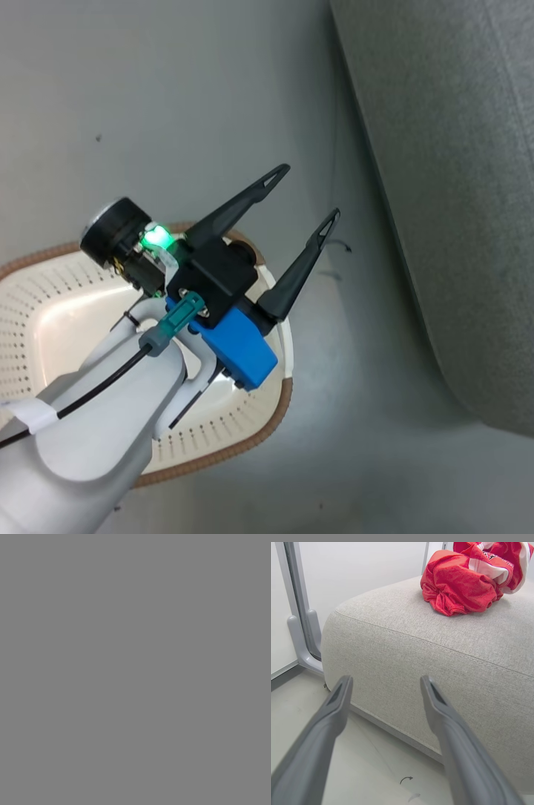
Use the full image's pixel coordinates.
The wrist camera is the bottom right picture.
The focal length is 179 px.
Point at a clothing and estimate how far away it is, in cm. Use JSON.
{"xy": [469, 574], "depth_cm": 28.4}
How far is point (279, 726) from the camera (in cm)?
52.7
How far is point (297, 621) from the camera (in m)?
0.602
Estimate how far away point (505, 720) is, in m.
0.255
